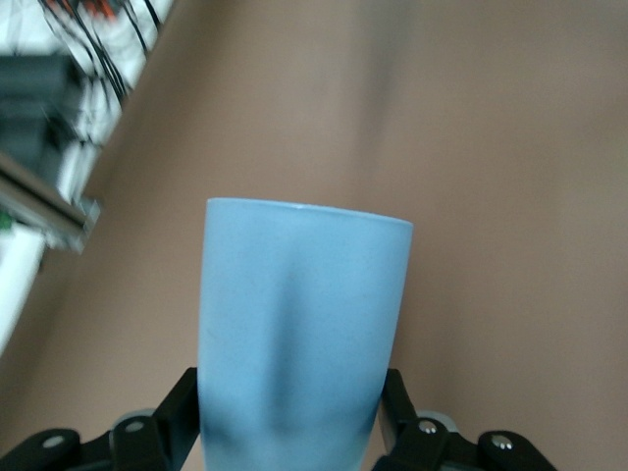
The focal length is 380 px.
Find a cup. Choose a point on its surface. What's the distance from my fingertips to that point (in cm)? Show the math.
Where the fingertips would meet: pixel (293, 383), depth ~ 16.4 cm
Cup: pixel (301, 280), depth ~ 10.3 cm
Forward = object depth - fingertip depth = 10.3 - 16.4 = -6.1 cm
Right of the fingertips ~ 0.6 cm
Down from the fingertips ~ -5.1 cm
Total distance = sqrt(forward**2 + right**2 + down**2) = sqrt((-6.1)**2 + 0.6**2 + (-5.1)**2) = 8.0 cm
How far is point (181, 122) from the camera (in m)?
0.60
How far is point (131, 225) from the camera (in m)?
0.54
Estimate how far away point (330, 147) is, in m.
0.58
